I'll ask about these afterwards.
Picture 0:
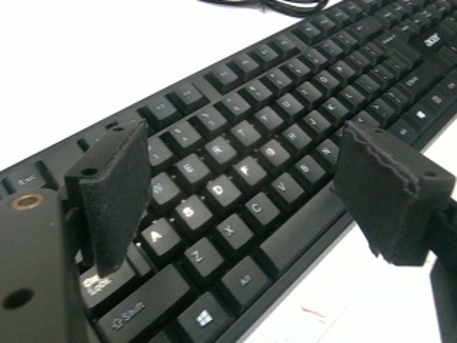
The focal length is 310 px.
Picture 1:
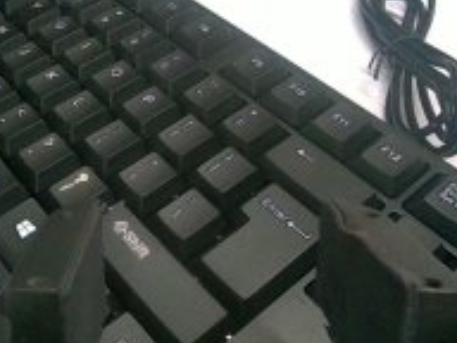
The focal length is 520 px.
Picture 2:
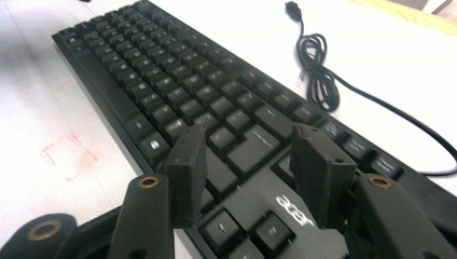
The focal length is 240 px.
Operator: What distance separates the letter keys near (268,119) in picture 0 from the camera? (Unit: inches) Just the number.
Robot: 7.2
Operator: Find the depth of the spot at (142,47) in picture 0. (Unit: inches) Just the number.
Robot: 8.8
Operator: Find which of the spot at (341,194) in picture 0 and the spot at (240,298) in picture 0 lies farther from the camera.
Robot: spot at (240,298) in picture 0
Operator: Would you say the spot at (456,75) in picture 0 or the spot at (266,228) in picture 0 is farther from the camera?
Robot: spot at (456,75) in picture 0
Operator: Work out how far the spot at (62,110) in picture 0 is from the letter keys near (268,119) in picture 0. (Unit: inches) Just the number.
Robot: 4.9
